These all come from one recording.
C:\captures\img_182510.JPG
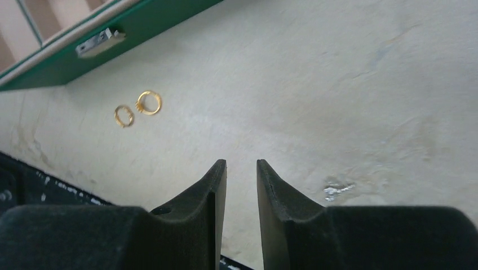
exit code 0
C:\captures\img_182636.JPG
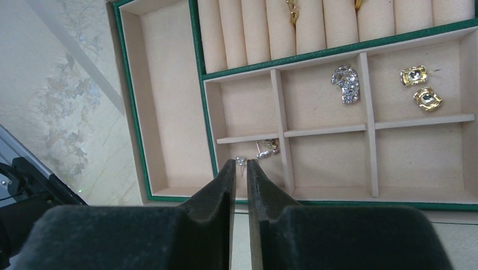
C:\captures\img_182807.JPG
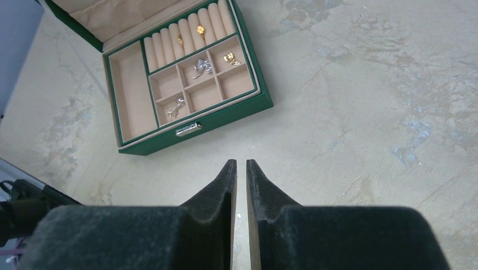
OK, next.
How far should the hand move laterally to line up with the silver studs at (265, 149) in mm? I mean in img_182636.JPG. 17mm to the right
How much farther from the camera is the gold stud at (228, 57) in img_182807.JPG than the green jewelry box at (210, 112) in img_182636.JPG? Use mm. 172mm
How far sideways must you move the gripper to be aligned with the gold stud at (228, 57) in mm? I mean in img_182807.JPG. 19mm to the left
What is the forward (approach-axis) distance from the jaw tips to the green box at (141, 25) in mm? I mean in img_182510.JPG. 93mm
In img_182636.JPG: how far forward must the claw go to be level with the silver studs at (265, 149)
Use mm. 18mm
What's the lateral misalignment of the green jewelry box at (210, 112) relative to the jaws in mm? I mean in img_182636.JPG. 21mm to the left
